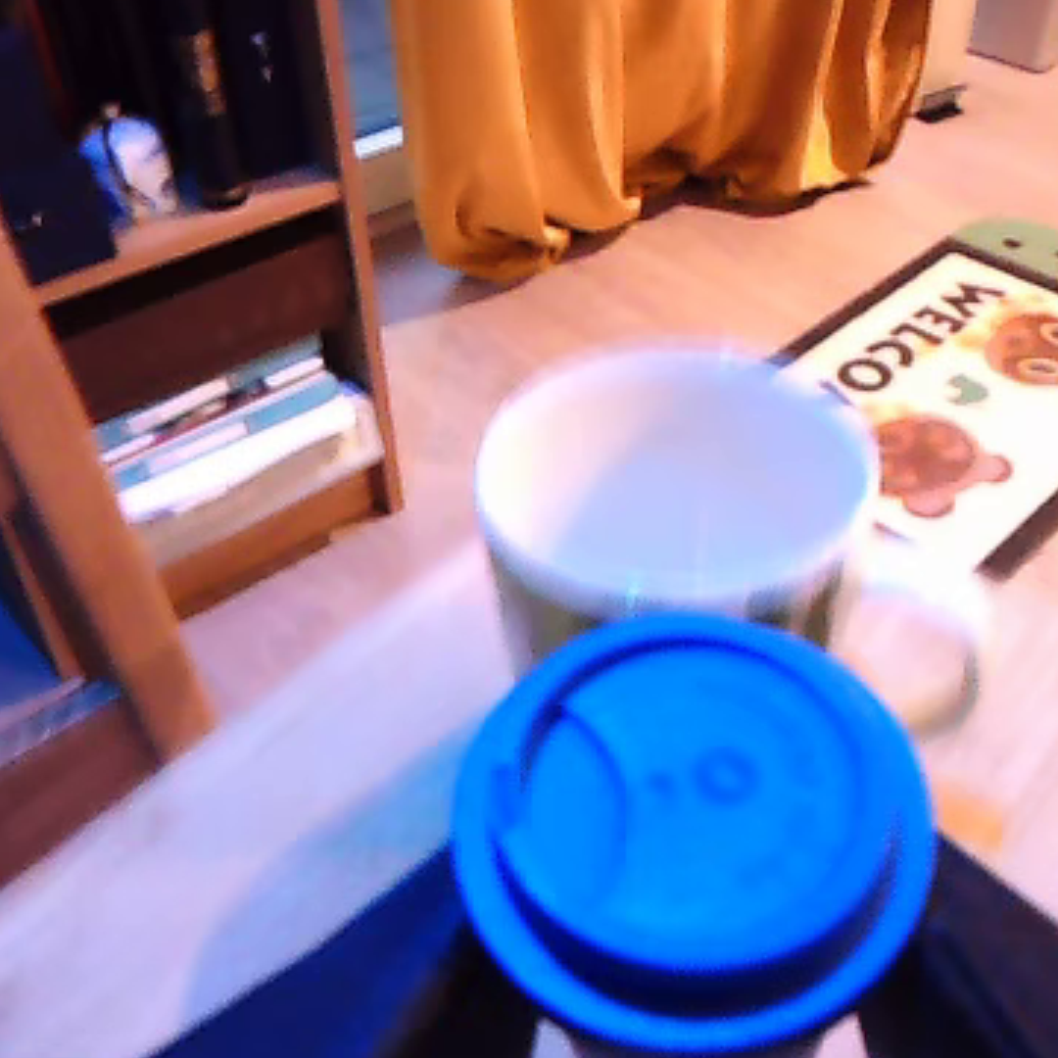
- Planning a pinch grasp on the dark blue coffee capsule: how wide is it? Roughly is fine. Tell me briefly.
- Best guess: 0.04 m.
- Please identify which of the white coffee cup and the welcome mat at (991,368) is nearest the camera. Answer in a sentence.
- It looks like the white coffee cup is nearer.
